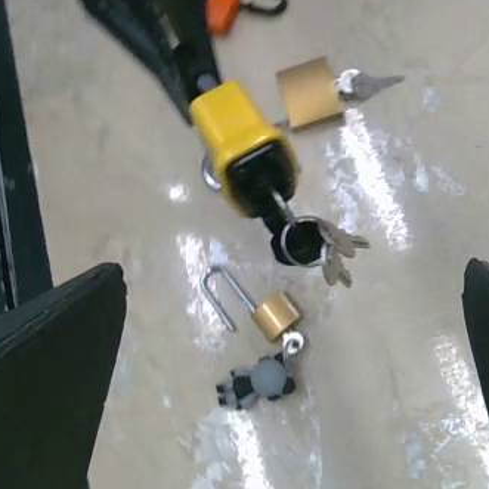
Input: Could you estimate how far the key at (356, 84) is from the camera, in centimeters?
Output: around 47.9 cm
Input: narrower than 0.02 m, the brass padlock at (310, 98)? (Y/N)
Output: N
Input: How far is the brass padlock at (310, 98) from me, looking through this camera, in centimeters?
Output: around 47.6 cm
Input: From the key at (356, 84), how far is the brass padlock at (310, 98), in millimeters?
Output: around 40 mm
